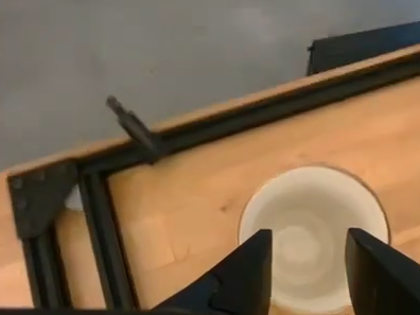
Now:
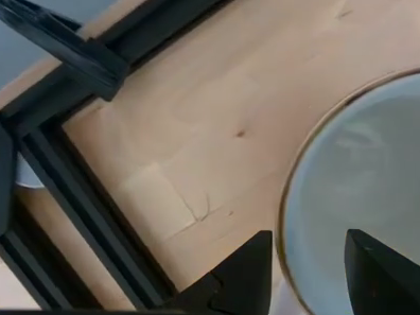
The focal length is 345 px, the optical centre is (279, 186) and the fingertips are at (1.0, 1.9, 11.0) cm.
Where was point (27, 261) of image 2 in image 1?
[42, 262]
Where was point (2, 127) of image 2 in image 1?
[75, 166]
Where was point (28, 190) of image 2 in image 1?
[68, 211]
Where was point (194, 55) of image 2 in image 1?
[209, 156]
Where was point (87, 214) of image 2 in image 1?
[103, 236]
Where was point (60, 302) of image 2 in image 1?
[51, 301]
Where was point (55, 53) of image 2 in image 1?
[132, 132]
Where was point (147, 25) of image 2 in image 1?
[188, 133]
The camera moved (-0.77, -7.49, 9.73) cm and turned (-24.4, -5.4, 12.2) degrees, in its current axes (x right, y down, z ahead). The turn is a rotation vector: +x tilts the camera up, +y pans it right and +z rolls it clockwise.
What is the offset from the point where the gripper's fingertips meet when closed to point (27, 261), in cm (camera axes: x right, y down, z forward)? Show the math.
Same point in image 1: (42, 262)
Lens distortion: small
Without the rotation = (42, 262) rotated by (24.4, 5.4, -12.2) degrees = (97, 155)
Shift in y = 155 - 261 = -106 px
Pixels from centre = 155 - 186 = -31 px
Depth = (focal length * move down - pixels from centre * move ahead) / shift = (345 * (-7.49) - (-31) * 9.73) / (-106) = (-2584.05 - (-301.63)) / (-106) = -2282.42 / (-106) = 21.5 cm
Right of the camera ≈ -16.0 cm
Down from the camera ≈ 4.8 cm
Offset = (right, down, depth) - fingertips = (-16.0, 4.8, 21.5) - (1.0, 1.9, 11.0) = (-17.0, 2.9, 10.5) cm
Would closing now pinch that exact spot? no
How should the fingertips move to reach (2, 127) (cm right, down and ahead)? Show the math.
Same point in image 1: (75, 166)
Lens distortion: small
Without the rotation = (75, 166) rotated by (24.4, 5.4, -12.2) degrees = (85, 57)
Shift in x = 85 - 2 = 83 px
Pixels from centre = 85 - 279 = -194 px
Depth = (focal length * move right - pixels from centre * move ahead) / shift = (345 * (-0.77) - (-194) * 9.73) / 83 = (-265.65 - (-1887.62)) / 83 = 1621.97 / 83 = 19.5 cm
Right of the camera ≈ -15.9 cm
Down from the camera ≈ -3.4 cm
Offset = (right, down, depth) - fingertips = (-15.9, -3.4, 19.5) - (1.0, 1.9, 11.0) = (-16.9, -5.3, 8.5) cm
Would closing now pinch that exact spot? no
